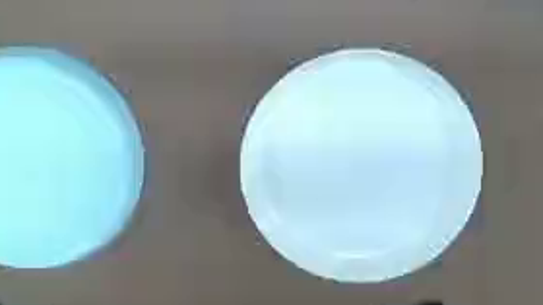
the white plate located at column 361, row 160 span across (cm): 18.5
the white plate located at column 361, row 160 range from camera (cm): 58.8
